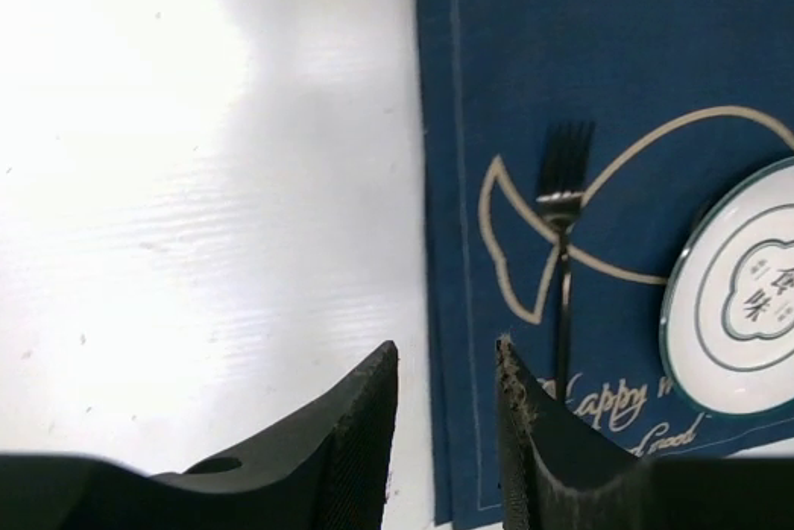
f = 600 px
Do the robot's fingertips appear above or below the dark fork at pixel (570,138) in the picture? below
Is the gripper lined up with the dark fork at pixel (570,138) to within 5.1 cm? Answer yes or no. no
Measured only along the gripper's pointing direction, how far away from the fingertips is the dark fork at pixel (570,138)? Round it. 7 in
